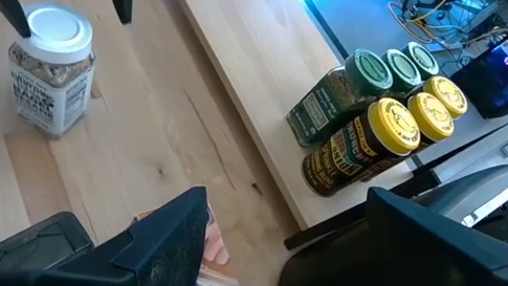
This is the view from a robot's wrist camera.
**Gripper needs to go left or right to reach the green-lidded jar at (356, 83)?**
Confirmed: right.

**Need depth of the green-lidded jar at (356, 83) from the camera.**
Roughly 297 mm.

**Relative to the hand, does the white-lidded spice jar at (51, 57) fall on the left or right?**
Left, that's it.

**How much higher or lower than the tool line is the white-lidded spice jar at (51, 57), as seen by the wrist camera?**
Roughly 31 mm up.

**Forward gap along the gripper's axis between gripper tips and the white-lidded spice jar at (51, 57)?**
Still 126 mm.

